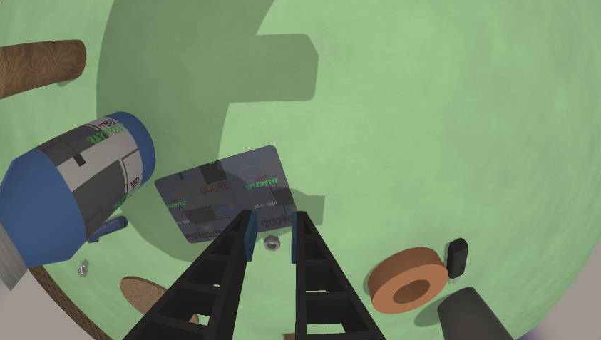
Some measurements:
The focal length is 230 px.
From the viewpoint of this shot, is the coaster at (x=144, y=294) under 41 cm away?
Yes.
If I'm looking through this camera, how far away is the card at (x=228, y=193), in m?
0.134 m.
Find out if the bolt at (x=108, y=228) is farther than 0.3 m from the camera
No.
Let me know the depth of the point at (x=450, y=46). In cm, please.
9.7 cm.
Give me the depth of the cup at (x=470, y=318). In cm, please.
15.1 cm.
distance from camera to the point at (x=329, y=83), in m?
0.109 m.
